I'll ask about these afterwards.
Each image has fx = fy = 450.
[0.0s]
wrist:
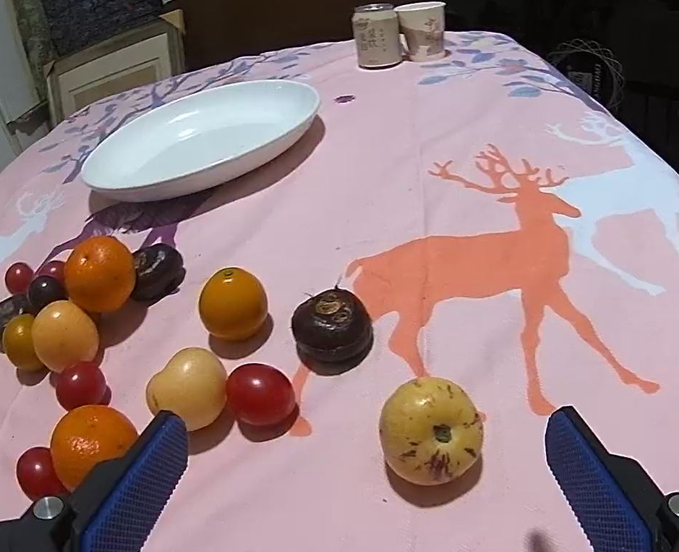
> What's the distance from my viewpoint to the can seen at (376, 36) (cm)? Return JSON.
{"estimate_cm": 55.4}
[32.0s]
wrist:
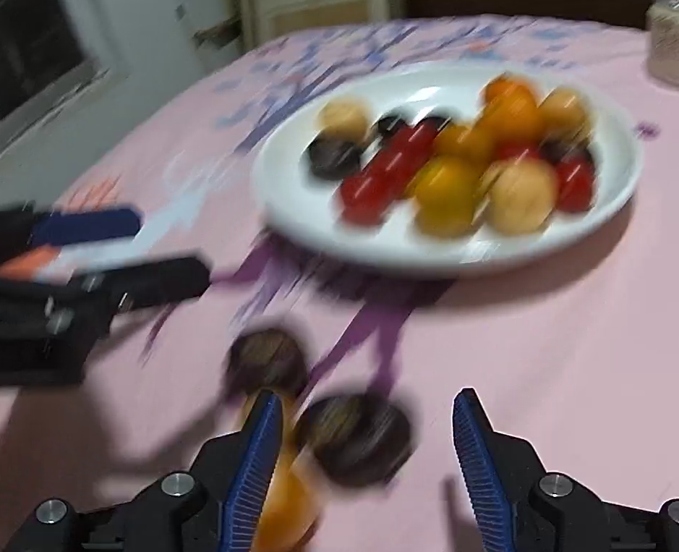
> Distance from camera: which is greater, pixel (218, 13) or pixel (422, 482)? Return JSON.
{"estimate": "pixel (218, 13)"}
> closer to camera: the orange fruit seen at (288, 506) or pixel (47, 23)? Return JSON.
{"estimate": "orange fruit seen at (288, 506)"}
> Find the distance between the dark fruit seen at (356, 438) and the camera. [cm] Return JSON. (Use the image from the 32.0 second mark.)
{"estimate_cm": 16.0}
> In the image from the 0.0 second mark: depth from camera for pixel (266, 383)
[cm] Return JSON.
{"estimate_cm": 18.6}
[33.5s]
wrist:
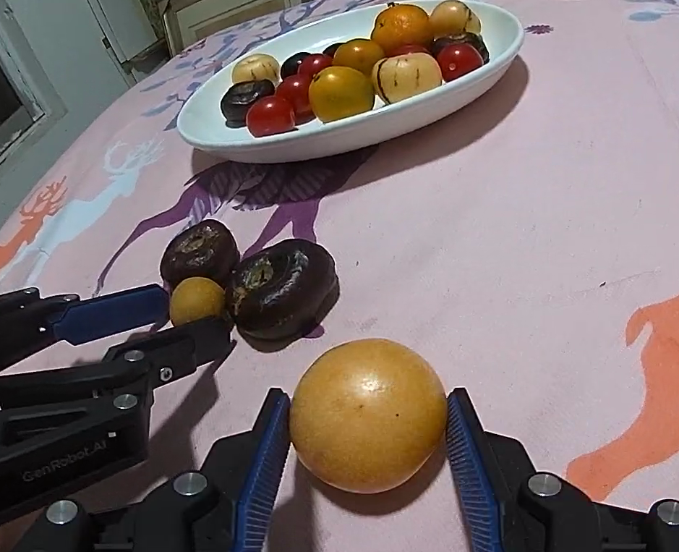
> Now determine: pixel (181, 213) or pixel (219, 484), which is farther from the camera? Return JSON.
{"estimate": "pixel (181, 213)"}
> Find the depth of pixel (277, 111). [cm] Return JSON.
{"estimate_cm": 26.0}
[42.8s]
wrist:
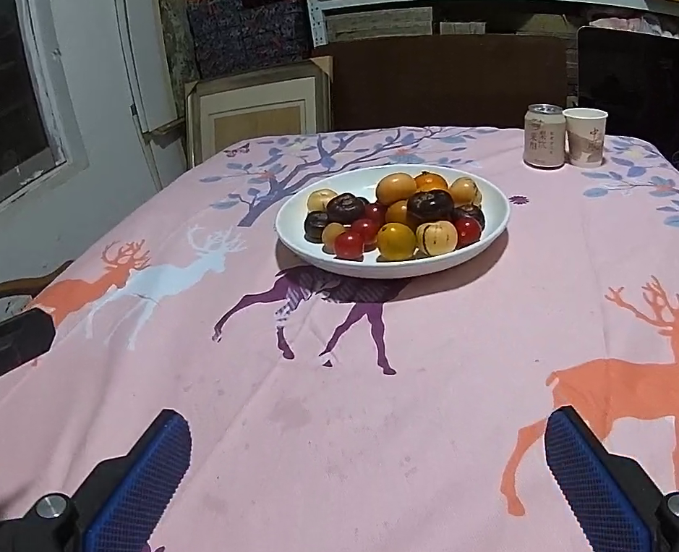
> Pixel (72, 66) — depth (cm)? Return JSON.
{"estimate_cm": 125.1}
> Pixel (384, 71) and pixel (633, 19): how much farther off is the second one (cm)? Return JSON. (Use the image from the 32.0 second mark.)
{"estimate_cm": 40.9}
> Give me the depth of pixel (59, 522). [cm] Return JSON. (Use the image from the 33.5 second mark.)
{"estimate_cm": 6.1}
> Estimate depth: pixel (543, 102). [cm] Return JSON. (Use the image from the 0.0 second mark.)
{"estimate_cm": 40.6}
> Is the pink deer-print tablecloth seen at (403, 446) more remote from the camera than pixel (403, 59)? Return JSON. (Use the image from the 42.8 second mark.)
{"estimate": false}
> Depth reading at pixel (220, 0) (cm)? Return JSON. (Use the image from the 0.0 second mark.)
{"estimate_cm": 127.8}
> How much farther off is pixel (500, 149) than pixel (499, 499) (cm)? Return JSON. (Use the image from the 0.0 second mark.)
{"estimate_cm": 19.9}
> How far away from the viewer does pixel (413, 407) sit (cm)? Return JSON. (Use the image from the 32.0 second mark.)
{"estimate_cm": 18.4}
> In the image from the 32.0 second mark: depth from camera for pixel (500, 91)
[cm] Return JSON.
{"estimate_cm": 28.7}
